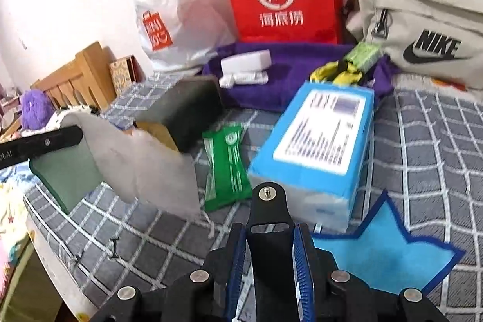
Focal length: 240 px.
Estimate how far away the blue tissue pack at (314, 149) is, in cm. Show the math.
Real size ≈ 8.9 cm
Opposite edges: (268, 138), (363, 162)
Apparent size = √((363 − 268)² + (162 − 138)²) = 98 px
Distance from the camera = focal length × real size ÷ apparent size = 240 × 8.9 ÷ 98 = 21.8 cm
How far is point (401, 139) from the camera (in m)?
0.27
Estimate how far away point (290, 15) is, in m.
0.42
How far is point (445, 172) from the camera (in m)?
0.21
